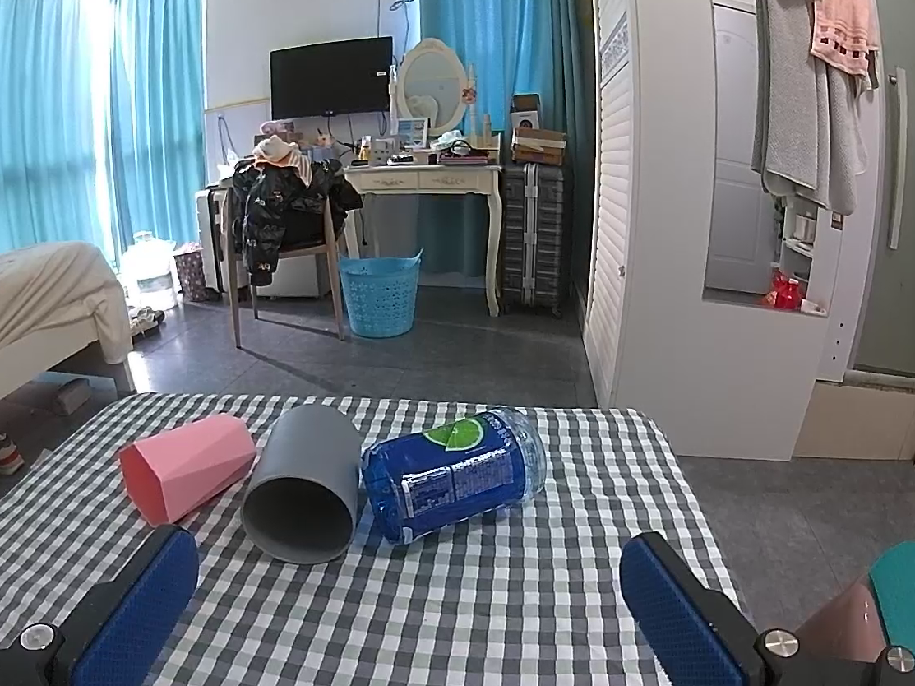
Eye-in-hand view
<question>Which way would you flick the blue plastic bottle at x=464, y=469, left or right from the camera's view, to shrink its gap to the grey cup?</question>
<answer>left</answer>
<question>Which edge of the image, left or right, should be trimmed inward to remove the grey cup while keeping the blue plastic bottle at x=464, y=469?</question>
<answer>left</answer>
